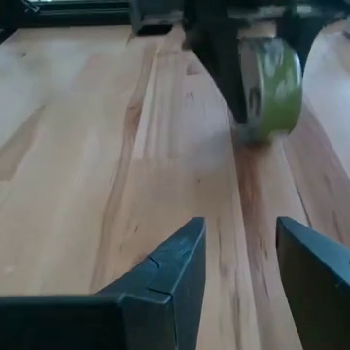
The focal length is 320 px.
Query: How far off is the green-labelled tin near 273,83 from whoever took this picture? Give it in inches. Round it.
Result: 9in
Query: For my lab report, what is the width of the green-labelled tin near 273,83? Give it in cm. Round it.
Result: 4cm
